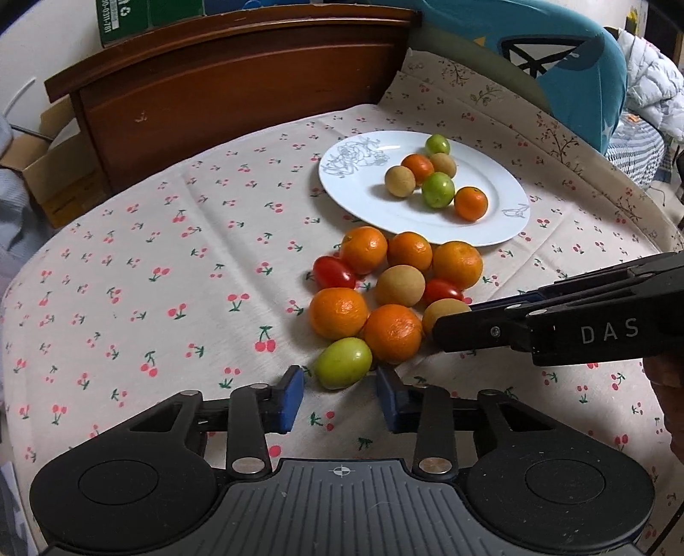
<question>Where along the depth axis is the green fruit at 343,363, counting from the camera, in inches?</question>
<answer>6.2 in</answer>
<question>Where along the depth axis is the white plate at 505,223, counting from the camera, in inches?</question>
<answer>9.6 in</answer>
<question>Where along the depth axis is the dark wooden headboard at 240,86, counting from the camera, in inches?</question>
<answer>12.2 in</answer>
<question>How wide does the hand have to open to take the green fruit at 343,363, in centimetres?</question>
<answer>3.1 cm</answer>
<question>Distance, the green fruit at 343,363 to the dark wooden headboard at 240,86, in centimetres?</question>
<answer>34.6 cm</answer>
